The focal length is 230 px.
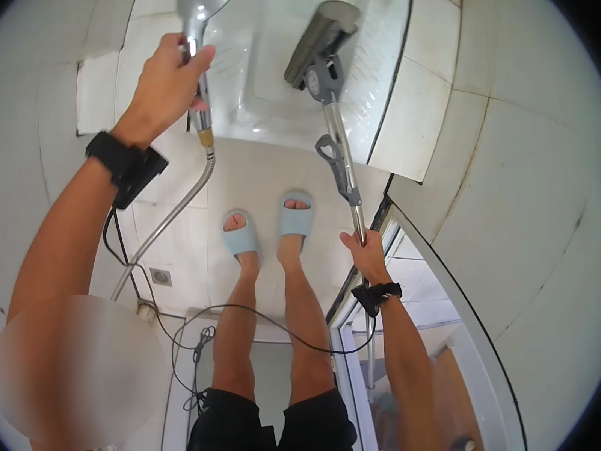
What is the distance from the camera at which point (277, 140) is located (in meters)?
0.493

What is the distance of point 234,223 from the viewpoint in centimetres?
71.1

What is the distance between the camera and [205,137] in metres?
0.278

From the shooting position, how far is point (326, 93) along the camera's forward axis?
0.353 metres

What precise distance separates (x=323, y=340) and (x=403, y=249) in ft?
1.858

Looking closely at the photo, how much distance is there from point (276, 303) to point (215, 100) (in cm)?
81.3

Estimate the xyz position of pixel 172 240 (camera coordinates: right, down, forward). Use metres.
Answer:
(-0.471, 0.053, 0.756)

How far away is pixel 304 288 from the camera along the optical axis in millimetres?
627

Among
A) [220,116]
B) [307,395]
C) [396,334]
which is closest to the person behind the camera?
[396,334]

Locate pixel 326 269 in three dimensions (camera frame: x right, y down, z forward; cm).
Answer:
(10.2, 17.0, 88.0)

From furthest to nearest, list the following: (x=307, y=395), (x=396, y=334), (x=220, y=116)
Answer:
1. (x=220, y=116)
2. (x=307, y=395)
3. (x=396, y=334)

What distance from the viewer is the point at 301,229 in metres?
0.745

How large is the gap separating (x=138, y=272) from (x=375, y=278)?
0.932m

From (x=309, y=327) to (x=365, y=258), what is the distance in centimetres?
22.5

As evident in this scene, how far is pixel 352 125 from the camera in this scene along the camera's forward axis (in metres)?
0.506

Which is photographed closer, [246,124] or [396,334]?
[396,334]

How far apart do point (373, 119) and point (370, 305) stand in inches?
16.08

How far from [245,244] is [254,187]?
0.212m

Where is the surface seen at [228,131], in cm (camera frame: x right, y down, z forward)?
(-15.4, -20.8, 45.9)

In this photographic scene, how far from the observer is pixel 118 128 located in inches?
5.15

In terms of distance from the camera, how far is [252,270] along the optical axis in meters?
0.707

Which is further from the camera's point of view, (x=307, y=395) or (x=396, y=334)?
(x=307, y=395)
